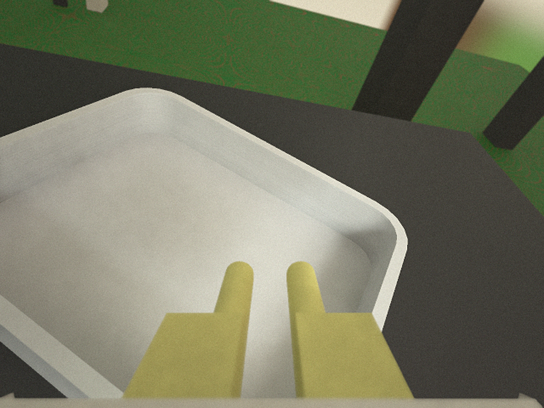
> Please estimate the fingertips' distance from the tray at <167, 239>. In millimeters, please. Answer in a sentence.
It's 103 mm.
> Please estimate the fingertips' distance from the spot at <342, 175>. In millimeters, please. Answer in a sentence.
It's 199 mm.
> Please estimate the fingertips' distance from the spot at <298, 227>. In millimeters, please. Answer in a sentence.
It's 118 mm.
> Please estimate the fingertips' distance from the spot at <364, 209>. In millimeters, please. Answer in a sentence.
It's 120 mm.
